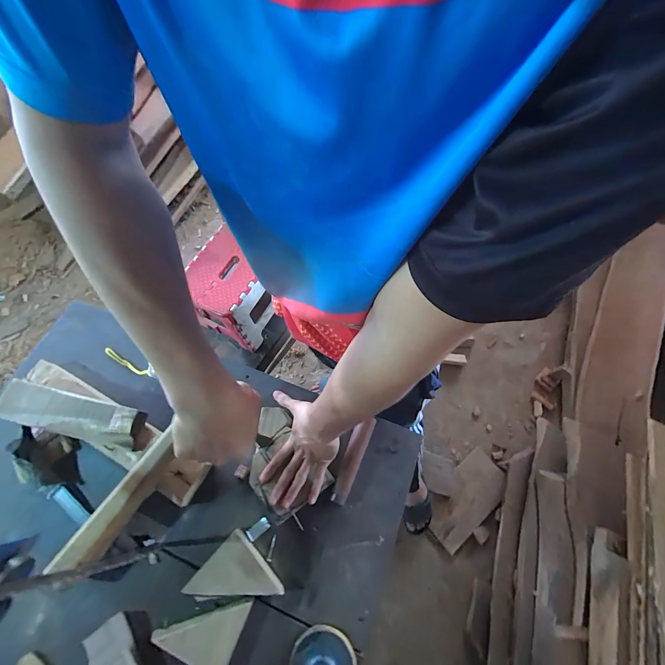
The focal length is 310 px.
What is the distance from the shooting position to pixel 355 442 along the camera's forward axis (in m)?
0.53

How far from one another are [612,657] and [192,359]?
1200mm

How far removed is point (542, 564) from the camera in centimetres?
92.3

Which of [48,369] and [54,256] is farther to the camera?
[54,256]

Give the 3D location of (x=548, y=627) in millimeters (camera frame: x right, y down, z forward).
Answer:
(596, 811, 850)

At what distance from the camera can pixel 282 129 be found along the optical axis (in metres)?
0.18

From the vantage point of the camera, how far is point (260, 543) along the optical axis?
49.5 centimetres

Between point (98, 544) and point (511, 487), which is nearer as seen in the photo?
point (98, 544)

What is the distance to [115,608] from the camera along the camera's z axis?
1.525 feet

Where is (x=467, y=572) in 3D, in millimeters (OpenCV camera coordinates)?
(454, 806, 1038)

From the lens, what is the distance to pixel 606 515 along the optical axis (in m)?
0.91

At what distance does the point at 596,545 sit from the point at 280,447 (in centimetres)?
95.6

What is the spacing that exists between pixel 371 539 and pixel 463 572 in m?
0.82

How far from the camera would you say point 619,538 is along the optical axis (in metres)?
0.84

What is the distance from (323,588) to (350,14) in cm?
61.5

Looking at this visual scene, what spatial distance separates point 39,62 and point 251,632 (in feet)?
2.16

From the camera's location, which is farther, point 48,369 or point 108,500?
point 48,369

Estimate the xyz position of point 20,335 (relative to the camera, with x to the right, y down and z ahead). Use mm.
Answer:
(-1559, 15, 1542)

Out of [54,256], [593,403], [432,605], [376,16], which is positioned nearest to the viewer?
[376,16]

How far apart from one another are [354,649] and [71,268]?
206.1cm

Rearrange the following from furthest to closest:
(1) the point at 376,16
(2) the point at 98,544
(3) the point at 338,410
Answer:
(2) the point at 98,544 → (3) the point at 338,410 → (1) the point at 376,16

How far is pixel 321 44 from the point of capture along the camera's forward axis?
0.12 m

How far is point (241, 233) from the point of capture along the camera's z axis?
0.34 metres
